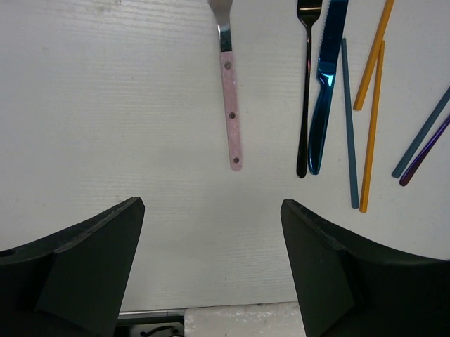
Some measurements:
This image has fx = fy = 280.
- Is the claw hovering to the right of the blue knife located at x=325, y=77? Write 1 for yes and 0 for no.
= 0
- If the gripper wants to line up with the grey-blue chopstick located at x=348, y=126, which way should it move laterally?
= right
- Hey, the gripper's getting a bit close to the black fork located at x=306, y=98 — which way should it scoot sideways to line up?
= right
